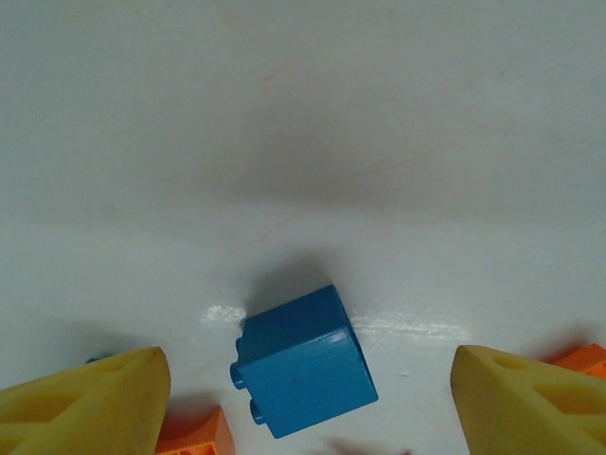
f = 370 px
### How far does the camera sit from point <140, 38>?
approx. 12 cm

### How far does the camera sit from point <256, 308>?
approx. 15 cm

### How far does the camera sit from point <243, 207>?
approx. 14 cm

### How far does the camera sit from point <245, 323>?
approx. 14 cm

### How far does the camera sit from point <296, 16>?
approx. 12 cm

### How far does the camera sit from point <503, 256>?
approx. 15 cm

